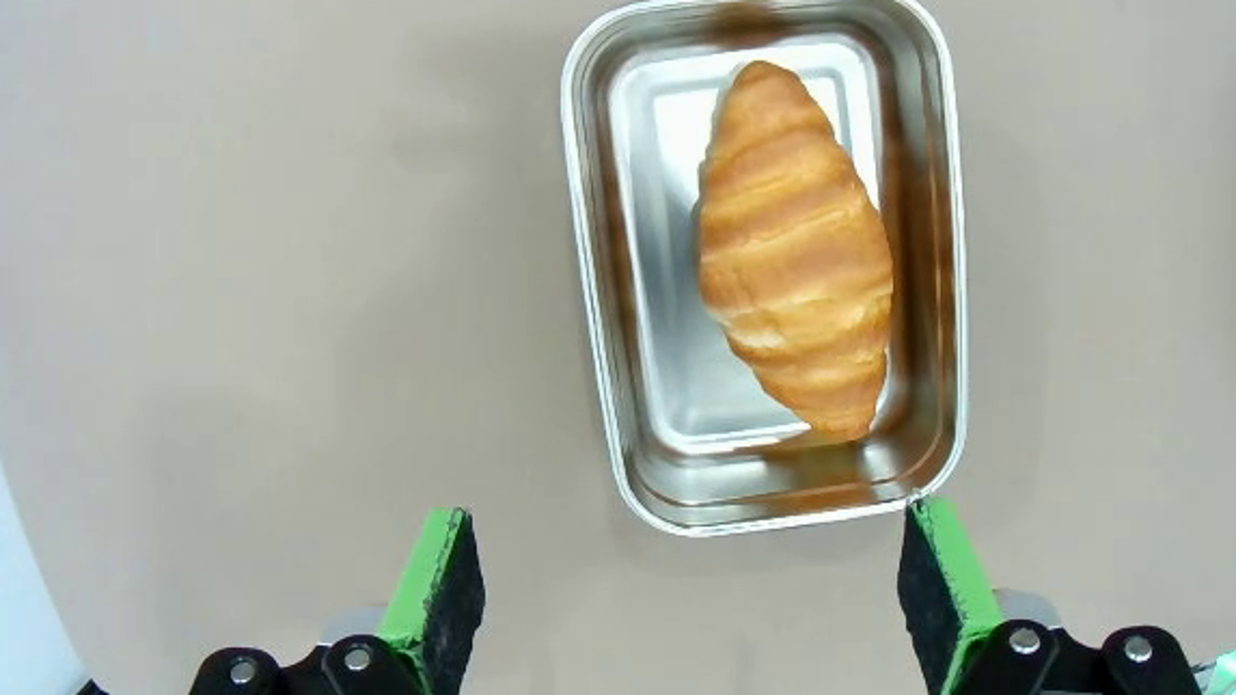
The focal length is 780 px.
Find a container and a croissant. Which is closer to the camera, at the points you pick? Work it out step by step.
Container: pixel (710, 456), depth ≈ 32.3 cm
Croissant: pixel (797, 264), depth ≈ 25.9 cm
Depths: 25.9 < 32.3
Closer to the camera: croissant
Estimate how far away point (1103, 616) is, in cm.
35.3
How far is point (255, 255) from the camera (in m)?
0.306
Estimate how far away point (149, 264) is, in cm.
30.7
